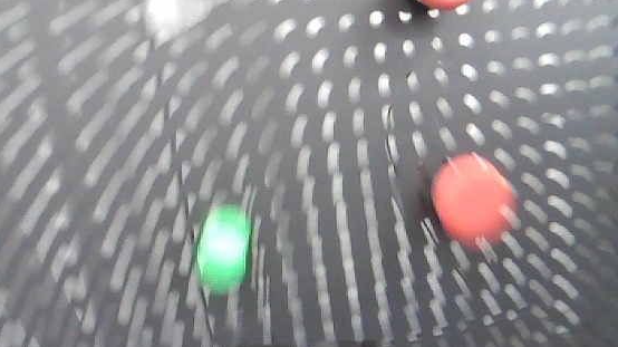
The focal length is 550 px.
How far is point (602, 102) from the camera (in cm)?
28.3
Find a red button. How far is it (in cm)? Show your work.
Position in the image: (472, 198)
Edge pixels: (444, 229), (500, 173)
Size in the image = sqrt((500 - 444)**2 + (229 - 173)**2) = 79 px
Real size ~ 3.7 cm
Depth = focal length * real size / size in the image = 550 * 3.7 / 79 = 25.8 cm
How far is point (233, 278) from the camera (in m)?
0.264
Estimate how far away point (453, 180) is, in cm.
26.1
